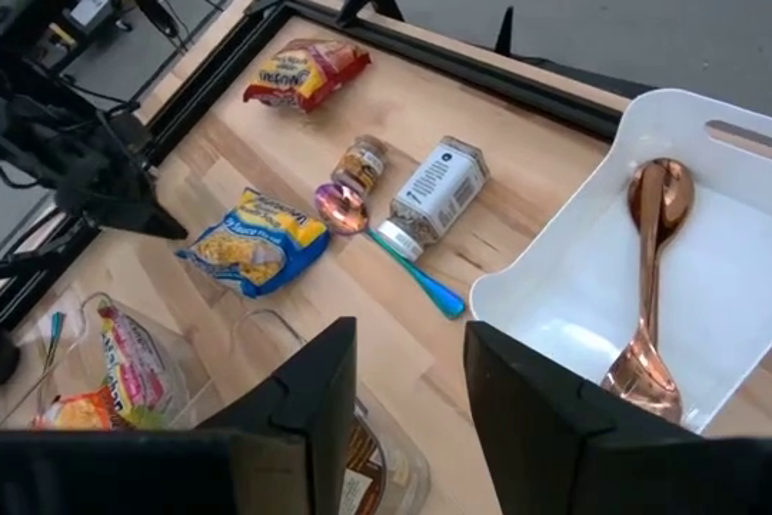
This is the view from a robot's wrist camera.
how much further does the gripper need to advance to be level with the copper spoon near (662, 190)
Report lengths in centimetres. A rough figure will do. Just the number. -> 23
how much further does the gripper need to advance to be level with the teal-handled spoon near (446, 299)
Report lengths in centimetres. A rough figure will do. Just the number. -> 26
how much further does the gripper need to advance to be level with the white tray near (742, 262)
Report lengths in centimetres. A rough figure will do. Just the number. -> 19
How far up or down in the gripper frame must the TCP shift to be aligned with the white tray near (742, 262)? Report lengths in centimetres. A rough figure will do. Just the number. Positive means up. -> -5
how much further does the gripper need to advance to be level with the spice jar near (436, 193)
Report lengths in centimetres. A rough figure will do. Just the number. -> 29
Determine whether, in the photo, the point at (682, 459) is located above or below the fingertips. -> below
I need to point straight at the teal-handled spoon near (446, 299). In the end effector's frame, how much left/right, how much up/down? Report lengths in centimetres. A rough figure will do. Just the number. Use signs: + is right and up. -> (5, -11)
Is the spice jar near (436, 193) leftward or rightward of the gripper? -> right
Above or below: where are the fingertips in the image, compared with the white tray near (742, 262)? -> below
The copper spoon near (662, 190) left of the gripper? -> no
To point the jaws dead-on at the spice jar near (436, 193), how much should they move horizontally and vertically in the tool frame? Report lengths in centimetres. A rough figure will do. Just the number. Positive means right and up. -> (5, -3)
